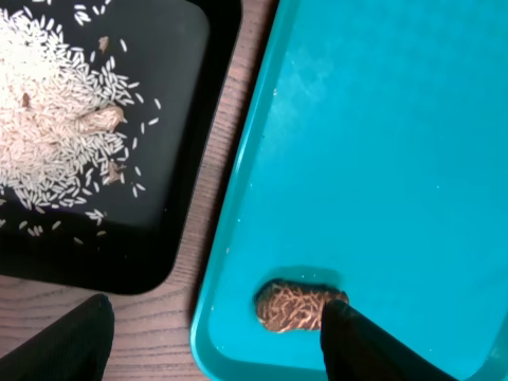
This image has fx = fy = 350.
Compared with the jaws, the black tray located at (177, 32) is off to the left.
The black tray located at (177, 32) lies ahead of the gripper tips, along the gripper axis, by 159 millimeters.
